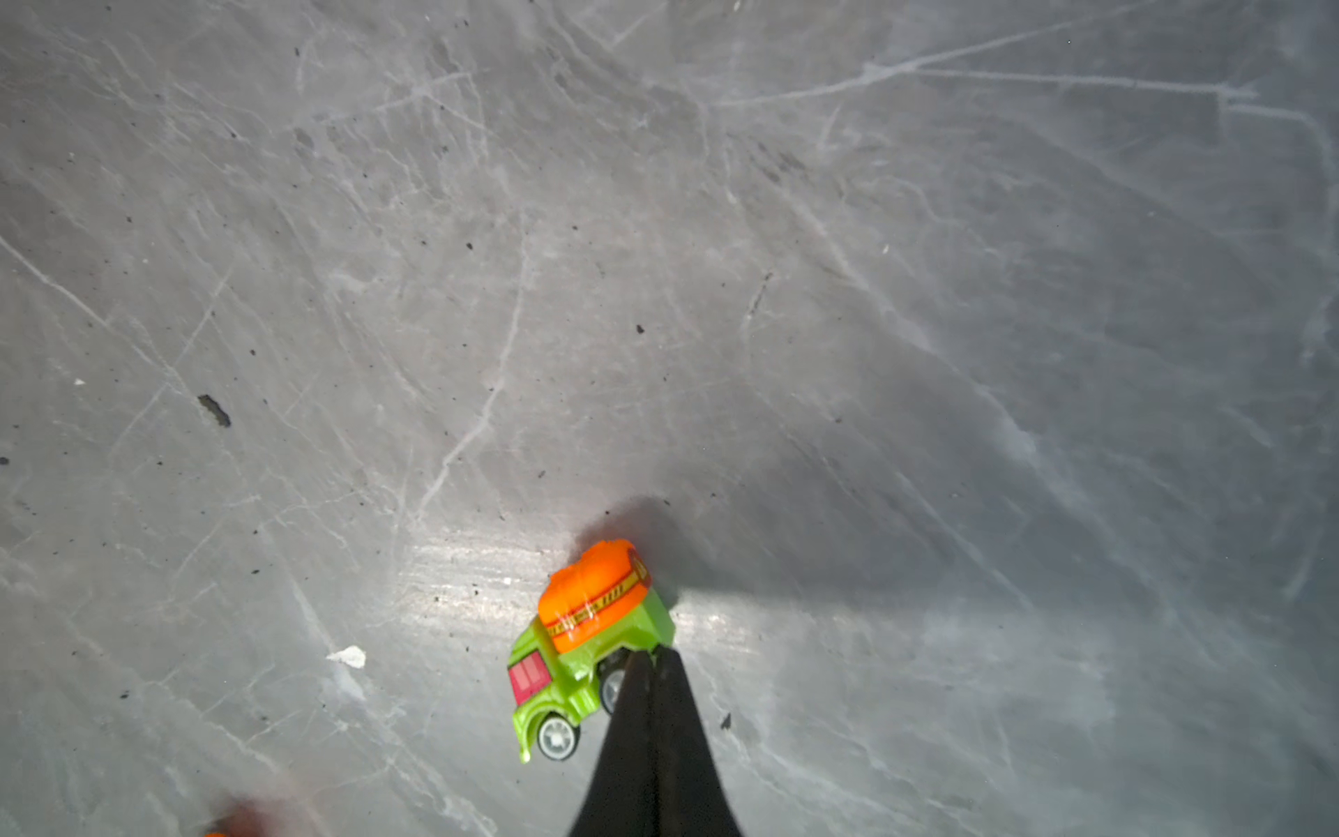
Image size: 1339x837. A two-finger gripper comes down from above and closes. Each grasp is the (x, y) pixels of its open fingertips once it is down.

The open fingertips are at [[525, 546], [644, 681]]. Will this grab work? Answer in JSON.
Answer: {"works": true}

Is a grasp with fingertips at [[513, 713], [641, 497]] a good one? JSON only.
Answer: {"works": true}

